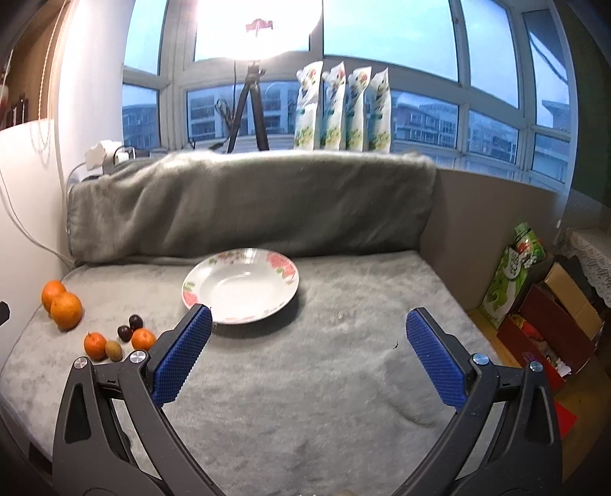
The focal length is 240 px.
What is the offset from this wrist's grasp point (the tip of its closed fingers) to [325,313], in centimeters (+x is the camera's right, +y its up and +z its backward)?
(2.4, -6.5, -19.0)

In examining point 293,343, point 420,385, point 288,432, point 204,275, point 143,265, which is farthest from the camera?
point 143,265

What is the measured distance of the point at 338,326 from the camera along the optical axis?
0.29 m

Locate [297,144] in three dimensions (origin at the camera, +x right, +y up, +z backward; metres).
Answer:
(-0.025, 0.238, -0.548)

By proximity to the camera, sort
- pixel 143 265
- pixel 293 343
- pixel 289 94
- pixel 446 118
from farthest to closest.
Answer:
pixel 446 118
pixel 289 94
pixel 143 265
pixel 293 343

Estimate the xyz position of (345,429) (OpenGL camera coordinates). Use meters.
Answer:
(0.036, -0.177, -0.166)

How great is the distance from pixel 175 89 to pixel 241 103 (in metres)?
0.84

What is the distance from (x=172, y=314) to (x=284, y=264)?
200mm

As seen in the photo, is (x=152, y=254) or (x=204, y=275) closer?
(x=204, y=275)

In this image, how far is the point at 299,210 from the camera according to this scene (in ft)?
1.36

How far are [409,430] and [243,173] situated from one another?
16.65 inches

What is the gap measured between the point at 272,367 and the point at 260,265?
0.20m

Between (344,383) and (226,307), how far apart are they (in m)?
0.20

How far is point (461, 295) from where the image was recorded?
573mm

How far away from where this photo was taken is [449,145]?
1.17 meters

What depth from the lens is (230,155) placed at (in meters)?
0.39

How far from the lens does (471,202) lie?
1.464 ft

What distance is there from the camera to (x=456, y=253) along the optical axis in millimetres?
504

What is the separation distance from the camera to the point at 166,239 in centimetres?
41.0

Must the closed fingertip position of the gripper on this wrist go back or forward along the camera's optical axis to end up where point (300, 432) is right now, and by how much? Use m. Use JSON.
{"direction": "forward", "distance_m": 0.035}

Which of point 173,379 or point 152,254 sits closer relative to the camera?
point 173,379

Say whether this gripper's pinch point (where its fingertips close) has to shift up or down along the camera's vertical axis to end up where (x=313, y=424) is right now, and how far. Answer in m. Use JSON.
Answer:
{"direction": "down", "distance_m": 0.137}

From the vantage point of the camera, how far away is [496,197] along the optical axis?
17.55 inches

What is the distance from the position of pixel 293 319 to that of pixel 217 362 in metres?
0.12

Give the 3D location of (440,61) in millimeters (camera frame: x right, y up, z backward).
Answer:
(777, 1054, -906)

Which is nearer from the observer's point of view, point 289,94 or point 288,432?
point 288,432

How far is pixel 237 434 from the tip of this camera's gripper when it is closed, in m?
0.16
